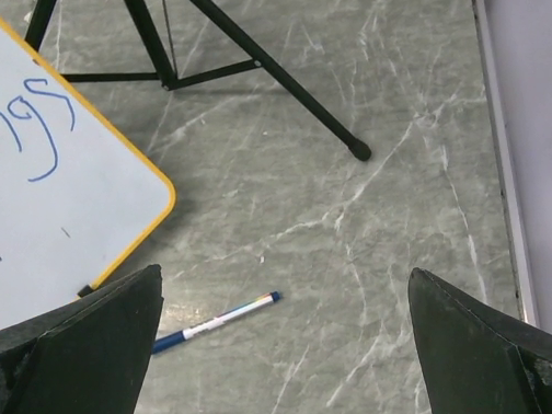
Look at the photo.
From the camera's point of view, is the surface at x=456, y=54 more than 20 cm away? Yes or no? yes
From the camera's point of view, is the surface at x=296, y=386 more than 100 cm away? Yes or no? no
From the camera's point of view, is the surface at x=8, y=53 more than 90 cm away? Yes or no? no
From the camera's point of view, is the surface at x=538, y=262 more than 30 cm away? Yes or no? yes
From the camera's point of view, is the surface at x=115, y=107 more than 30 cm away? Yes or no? yes
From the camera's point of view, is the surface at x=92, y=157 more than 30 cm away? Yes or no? yes
